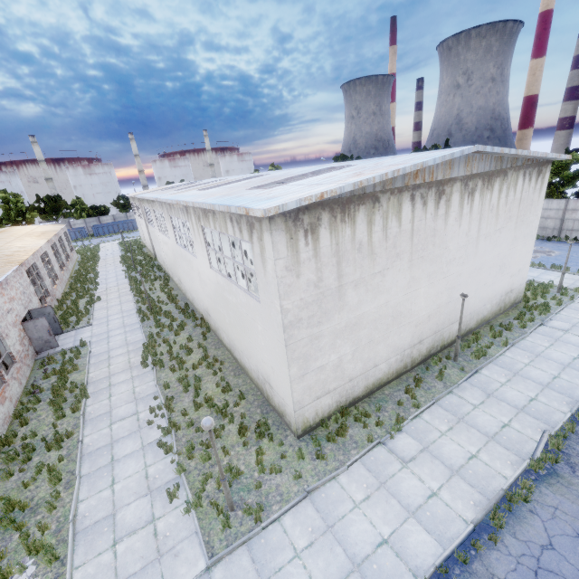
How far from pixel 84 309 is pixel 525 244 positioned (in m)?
31.3

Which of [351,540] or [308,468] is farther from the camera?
[308,468]

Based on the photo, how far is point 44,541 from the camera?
8.02 meters

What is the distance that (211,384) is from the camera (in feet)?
44.7

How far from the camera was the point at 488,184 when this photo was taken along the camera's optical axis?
1227 cm

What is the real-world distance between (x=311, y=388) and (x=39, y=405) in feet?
43.0

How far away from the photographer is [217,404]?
11.7 metres

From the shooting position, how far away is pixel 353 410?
37.1 ft

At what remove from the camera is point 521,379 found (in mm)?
11883

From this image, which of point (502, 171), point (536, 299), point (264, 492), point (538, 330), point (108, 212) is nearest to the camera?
point (264, 492)

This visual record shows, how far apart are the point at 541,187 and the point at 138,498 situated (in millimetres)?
21986

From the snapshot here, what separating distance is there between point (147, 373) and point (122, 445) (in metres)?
4.49

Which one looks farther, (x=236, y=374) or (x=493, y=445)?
(x=236, y=374)

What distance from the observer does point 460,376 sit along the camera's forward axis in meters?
12.4

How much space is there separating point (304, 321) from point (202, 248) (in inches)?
310

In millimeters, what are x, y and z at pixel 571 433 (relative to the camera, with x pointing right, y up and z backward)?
(9210, -4716, -9461)

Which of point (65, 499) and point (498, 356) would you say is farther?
point (498, 356)

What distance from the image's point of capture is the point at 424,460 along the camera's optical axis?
9117 mm

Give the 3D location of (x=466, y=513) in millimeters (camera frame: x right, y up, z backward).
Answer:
(4704, -5955, -7699)

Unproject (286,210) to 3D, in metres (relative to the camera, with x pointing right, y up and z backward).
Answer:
(-0.08, 1.89, -6.93)

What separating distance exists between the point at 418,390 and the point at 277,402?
5845 mm

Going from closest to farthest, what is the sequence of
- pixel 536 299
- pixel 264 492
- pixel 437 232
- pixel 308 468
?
pixel 264 492, pixel 308 468, pixel 437 232, pixel 536 299

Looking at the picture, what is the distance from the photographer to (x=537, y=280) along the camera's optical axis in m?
20.3
